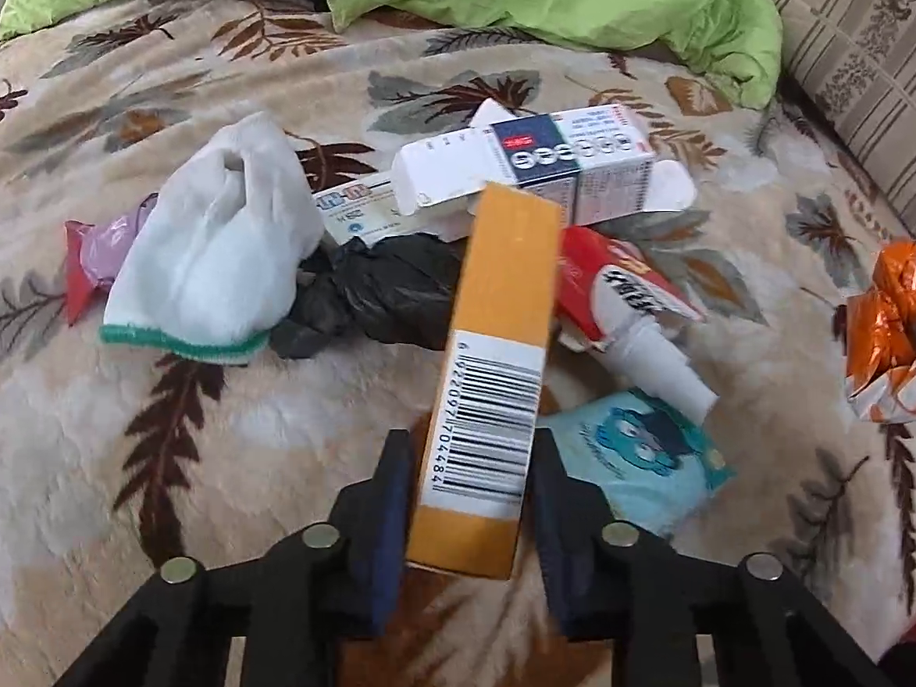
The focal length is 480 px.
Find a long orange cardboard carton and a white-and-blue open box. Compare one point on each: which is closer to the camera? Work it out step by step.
Long orange cardboard carton: pixel (493, 361), depth ≈ 11.3 cm
White-and-blue open box: pixel (551, 166), depth ≈ 18.7 cm
Depths: 11.3 < 18.7
Closer: long orange cardboard carton
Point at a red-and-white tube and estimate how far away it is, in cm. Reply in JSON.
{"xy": [621, 291], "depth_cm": 18.2}
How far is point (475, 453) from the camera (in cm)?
10.4
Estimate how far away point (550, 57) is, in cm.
44.6
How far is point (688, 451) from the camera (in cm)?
15.7
